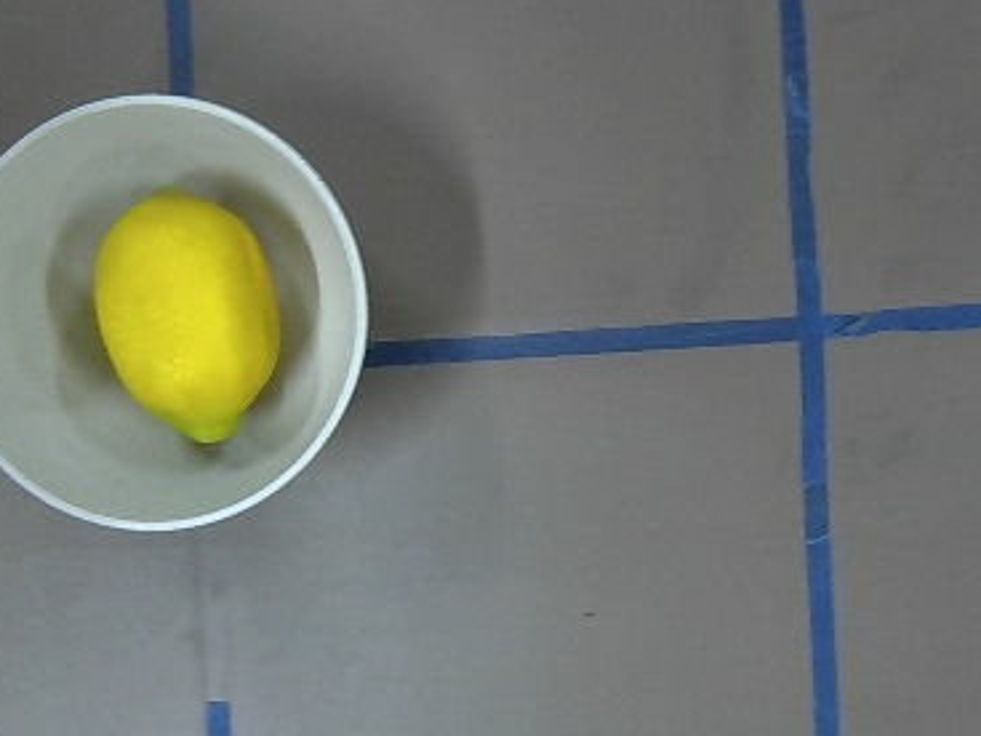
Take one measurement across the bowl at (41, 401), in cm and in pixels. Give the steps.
Physical size ≈ 15.3 cm
Edges: (151, 97), (151, 529)
Apparent size = 529 - 97 = 432 px
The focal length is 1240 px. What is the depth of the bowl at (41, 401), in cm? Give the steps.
Distance = focal length · physical size / apparent size = 1240 · 15.3 / 432 = 43.9 cm
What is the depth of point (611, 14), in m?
0.487
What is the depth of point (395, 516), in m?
0.503
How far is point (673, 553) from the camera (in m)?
0.498
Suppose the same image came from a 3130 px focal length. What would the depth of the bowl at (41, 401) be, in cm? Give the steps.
Distance = focal length · physical size / apparent size = 3130 · 15.3 / 432 = 110.9 cm
